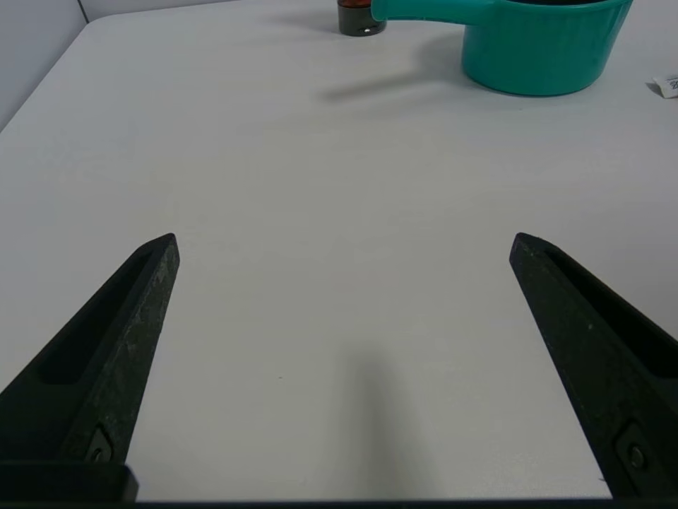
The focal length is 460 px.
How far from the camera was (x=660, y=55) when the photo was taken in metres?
0.382

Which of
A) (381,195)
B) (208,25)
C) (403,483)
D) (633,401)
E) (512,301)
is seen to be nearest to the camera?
(633,401)

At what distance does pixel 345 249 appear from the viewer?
0.244m

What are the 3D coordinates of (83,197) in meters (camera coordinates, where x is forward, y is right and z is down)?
(0.288, -0.168, -0.037)

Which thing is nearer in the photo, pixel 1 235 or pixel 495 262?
pixel 495 262

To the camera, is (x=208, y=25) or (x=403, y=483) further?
(x=208, y=25)

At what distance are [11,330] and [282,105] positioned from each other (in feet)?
0.798

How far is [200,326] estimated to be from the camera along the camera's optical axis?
0.696 feet

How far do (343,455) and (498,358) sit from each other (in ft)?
0.250

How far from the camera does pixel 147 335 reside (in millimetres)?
97

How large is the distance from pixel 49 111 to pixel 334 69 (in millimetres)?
252

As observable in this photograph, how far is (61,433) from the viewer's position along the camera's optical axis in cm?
6.2

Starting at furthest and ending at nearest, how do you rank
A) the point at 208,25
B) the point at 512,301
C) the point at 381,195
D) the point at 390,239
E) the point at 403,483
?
the point at 208,25, the point at 381,195, the point at 390,239, the point at 512,301, the point at 403,483

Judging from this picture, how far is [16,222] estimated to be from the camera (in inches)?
10.79

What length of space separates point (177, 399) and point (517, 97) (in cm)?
31.1

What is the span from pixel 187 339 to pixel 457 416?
122mm

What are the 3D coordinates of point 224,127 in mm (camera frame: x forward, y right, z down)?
(340, -87, -96)

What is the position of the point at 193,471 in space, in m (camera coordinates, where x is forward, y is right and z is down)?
(0.166, -0.055, 0.081)

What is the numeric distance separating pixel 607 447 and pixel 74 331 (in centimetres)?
10.2

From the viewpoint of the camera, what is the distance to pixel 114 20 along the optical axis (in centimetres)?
53.6

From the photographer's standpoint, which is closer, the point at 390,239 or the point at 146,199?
the point at 390,239

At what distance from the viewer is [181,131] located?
0.340 m

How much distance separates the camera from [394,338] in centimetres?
20.4
